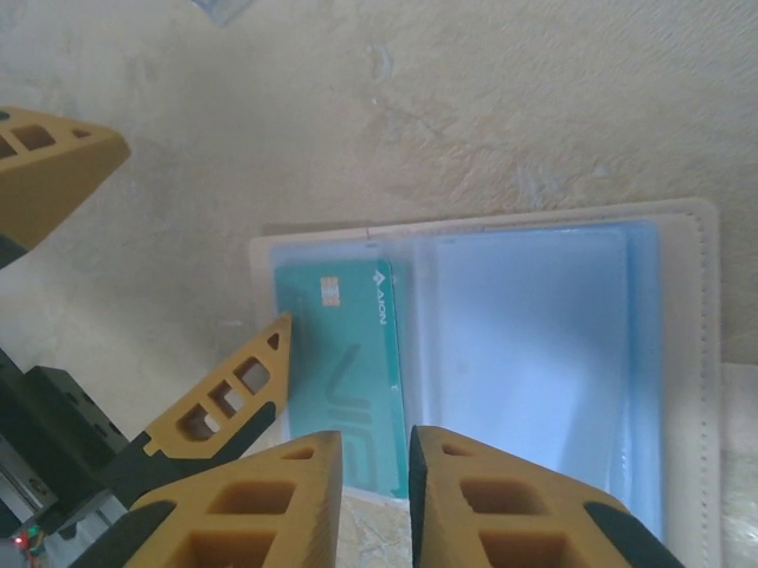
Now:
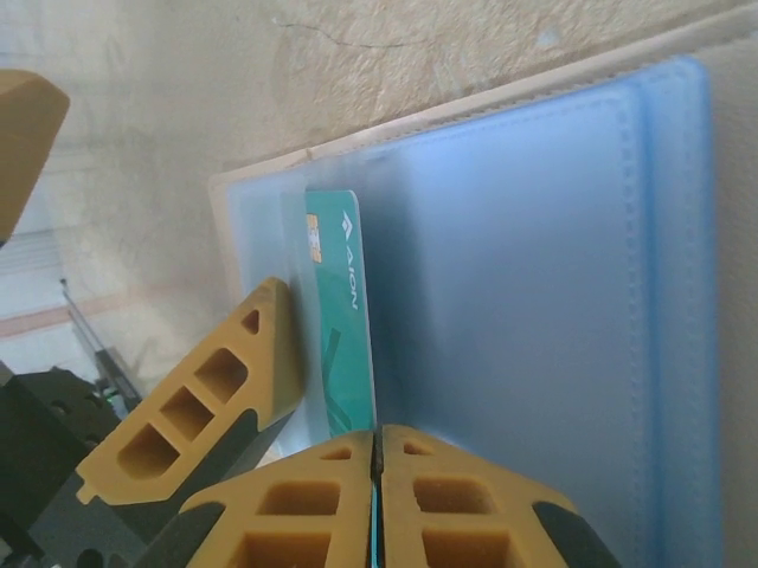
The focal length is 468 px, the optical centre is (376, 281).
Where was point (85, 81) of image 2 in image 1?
[80, 82]
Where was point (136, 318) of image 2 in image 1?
[76, 324]
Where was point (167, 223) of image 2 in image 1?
[172, 233]
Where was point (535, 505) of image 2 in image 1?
on the gripper
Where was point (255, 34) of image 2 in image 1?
[349, 105]
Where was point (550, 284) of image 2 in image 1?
[585, 311]
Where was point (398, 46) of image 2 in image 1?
[490, 148]
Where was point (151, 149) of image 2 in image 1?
[171, 164]
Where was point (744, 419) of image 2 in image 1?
[690, 390]
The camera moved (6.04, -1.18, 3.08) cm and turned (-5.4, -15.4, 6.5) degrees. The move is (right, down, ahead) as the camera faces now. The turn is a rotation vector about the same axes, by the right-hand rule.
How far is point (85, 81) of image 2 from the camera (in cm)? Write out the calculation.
In image 1: (80, 82)
Lens distortion: small
Corrected for the turn = (80, 82) rotated by (5.4, 15.4, -6.5) degrees = (206, 82)
Disparity in x = 206 - 85 = 121 px
Pixels from centre = 206 - 376 = -170 px
Depth = (focal length * move right - pixels from centre * move ahead) / disparity = (468 * 6.04 - (-170) * 3.08) / 121 = (2826.72 - (-523.6)) / 121 = 3350.32 / 121 = 27.7 cm
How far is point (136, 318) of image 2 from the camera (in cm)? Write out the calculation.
In image 1: (76, 324)
Lens distortion: small
Corrected for the turn = (76, 324) rotated by (5.4, 15.4, -6.5) degrees = (235, 300)
Disparity in x = 235 - 136 = 99 px
Pixels from centre = 235 - 376 = -141 px
Depth = (focal length * move right - pixels from centre * move ahead) / disparity = (468 * 6.04 - (-141) * 3.08) / 99 = (2826.72 - (-434.28)) / 99 = 3261 / 99 = 32.9 cm
